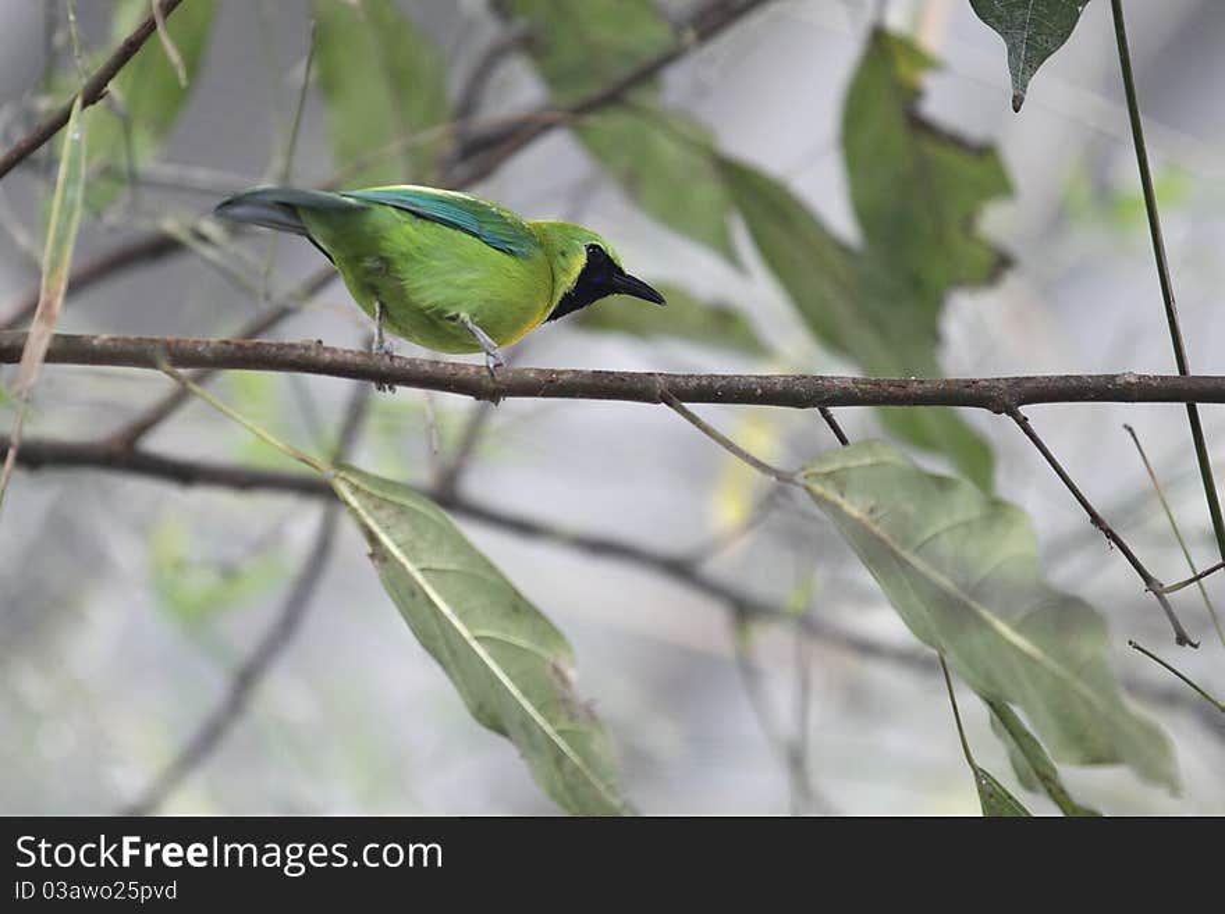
farther from camera (the hanging leaf at (x=898, y=239) vs the green leaf at (x=989, y=603))	The hanging leaf.
the spot at (x=369, y=508) depth	0.675 m.
the green leaf at (x=989, y=603)–the spot at (x=883, y=536) distance	0.039 m.
the spot at (x=52, y=760) → the hanging leaf at (x=898, y=239) length	0.706 m.
